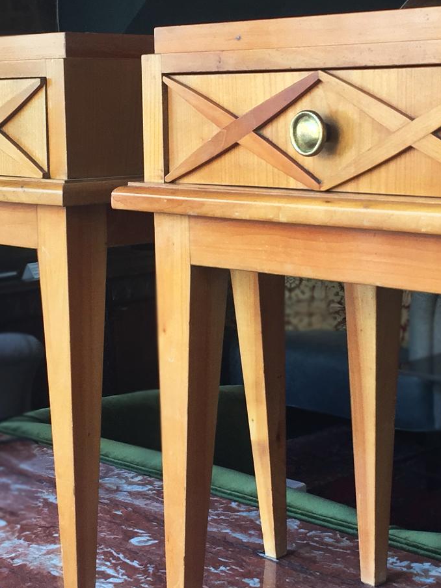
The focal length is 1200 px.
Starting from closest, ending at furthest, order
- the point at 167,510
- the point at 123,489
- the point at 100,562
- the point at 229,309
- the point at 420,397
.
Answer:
the point at 167,510, the point at 100,562, the point at 123,489, the point at 229,309, the point at 420,397

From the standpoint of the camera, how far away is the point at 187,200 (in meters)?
1.01

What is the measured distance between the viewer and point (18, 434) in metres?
1.88

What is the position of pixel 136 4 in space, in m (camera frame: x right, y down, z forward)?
(-0.28, -0.95, 3.98)

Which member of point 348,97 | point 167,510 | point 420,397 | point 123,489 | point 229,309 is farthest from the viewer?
point 420,397

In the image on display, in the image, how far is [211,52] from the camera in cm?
98

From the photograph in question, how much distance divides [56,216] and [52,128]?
84mm

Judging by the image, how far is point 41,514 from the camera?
5.02 ft

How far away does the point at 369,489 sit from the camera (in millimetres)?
1272

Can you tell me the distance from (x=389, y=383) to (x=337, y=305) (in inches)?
89.0

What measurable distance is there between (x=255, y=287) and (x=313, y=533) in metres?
0.33

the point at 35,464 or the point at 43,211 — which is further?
the point at 35,464

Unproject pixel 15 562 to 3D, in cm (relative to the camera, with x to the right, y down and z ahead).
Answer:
(-23, 30, 137)

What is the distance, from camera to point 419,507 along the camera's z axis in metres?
1.77

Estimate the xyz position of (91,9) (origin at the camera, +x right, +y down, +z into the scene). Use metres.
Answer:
(-0.39, -0.87, 3.72)

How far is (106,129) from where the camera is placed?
117 centimetres

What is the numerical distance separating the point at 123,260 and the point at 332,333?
6.06ft

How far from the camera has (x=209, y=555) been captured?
53.6 inches

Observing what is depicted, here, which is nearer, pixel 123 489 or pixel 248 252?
pixel 248 252

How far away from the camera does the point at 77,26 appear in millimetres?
3430

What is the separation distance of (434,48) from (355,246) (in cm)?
16

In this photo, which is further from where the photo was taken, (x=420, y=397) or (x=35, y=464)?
(x=420, y=397)

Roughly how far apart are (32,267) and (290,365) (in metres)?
0.87
